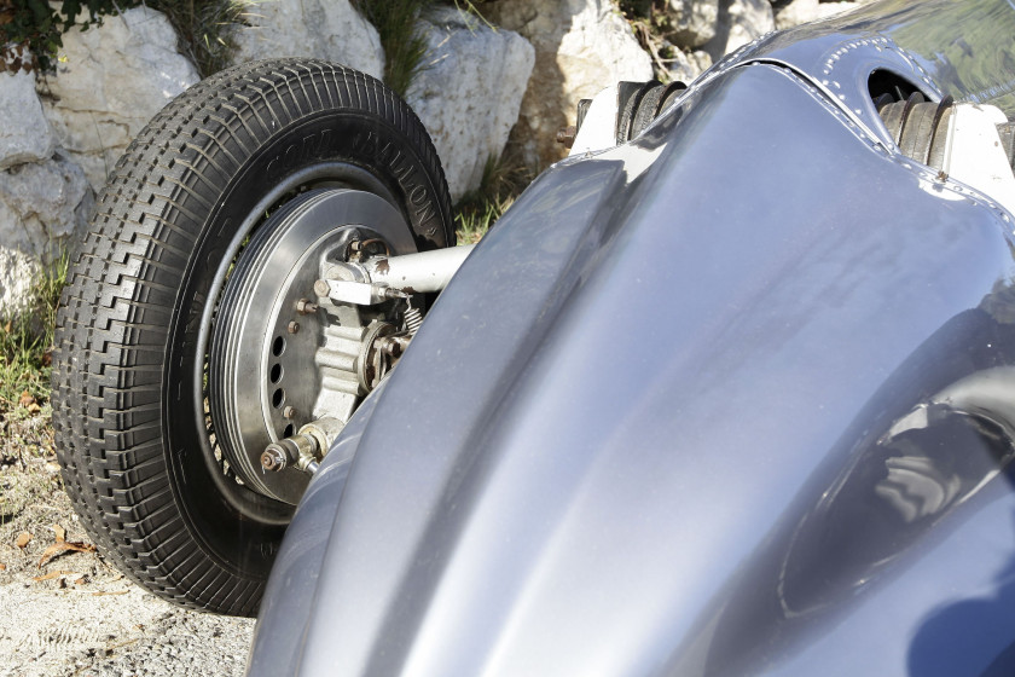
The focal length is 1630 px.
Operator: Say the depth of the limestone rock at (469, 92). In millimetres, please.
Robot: The depth is 3661 mm.
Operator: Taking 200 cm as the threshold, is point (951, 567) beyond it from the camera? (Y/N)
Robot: N
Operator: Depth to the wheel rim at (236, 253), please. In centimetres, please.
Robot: About 206.9 cm.
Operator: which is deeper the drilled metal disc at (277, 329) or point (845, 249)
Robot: The drilled metal disc at (277, 329) is more distant.
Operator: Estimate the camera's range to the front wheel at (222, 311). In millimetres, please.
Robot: Somewhere near 2011 mm.
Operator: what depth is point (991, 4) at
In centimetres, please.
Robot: 219.2 cm or so.
